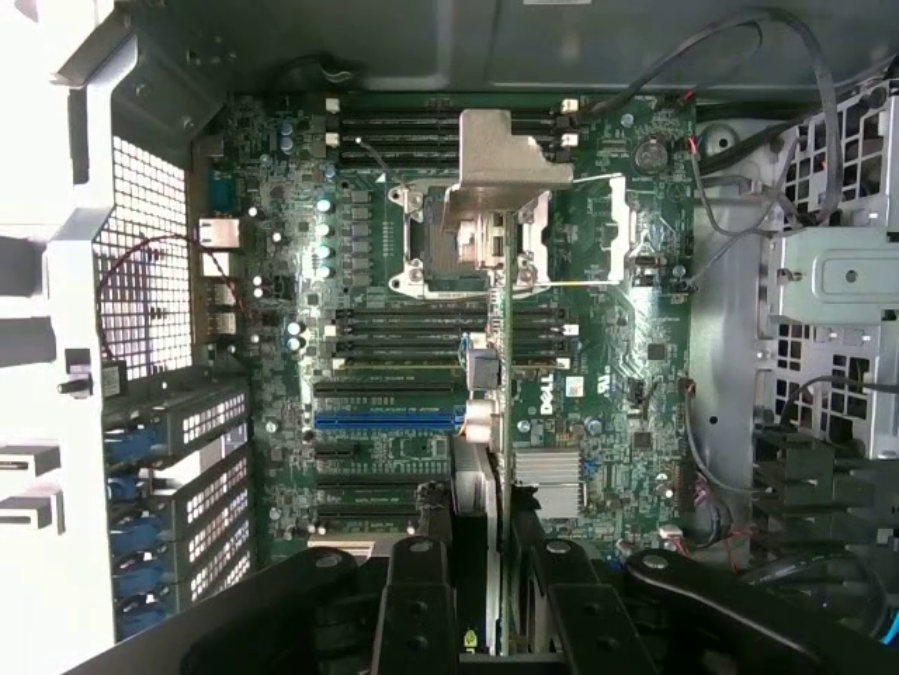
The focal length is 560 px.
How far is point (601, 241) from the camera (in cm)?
35.2
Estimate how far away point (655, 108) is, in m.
0.346
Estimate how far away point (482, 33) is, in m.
0.276
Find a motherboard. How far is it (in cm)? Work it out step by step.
Position in the image: (419, 324)
Edges: (211, 328), (687, 328)
Size in pixels = 687 - 211 = 476 px
Actual size ~ 30.2 cm
Depth = focal length * actual size / size in pixels = 560 * 30.2 / 476 = 35.5 cm
